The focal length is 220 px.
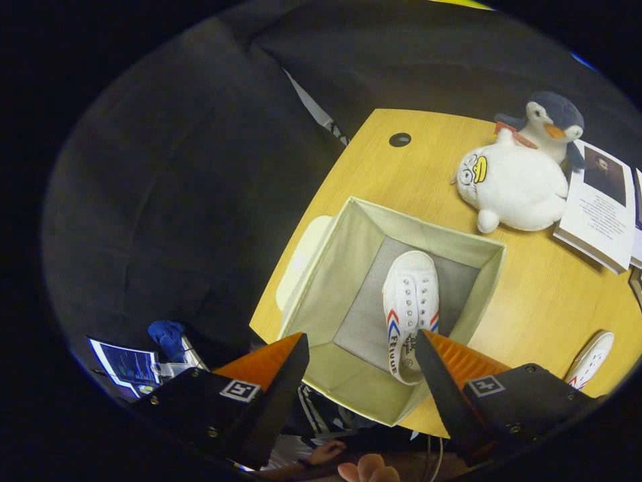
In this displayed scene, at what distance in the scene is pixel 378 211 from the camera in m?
0.268

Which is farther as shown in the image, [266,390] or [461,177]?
[461,177]

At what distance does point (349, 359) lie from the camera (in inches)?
12.99

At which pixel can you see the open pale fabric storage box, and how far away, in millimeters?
(328, 268), 279 millimeters

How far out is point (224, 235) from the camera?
0.816 meters

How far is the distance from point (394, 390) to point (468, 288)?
221mm

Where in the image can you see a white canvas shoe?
(409,300)

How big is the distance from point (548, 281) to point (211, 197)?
96.5 centimetres

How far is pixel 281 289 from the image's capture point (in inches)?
20.61

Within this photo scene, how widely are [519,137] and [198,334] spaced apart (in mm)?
1374

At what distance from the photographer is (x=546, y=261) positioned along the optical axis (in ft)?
0.705

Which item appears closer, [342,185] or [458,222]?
[458,222]

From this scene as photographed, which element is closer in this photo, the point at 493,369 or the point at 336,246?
the point at 493,369

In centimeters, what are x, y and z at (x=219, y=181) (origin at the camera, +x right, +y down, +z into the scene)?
(-38.2, -24.6, 72.1)

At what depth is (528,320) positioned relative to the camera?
0.205 metres

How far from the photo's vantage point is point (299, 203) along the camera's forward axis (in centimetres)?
96.8

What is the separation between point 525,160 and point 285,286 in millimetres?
563

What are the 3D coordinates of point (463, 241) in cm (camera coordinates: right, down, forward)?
(15.1, -0.1, 19.9)

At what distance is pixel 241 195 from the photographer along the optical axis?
793 mm
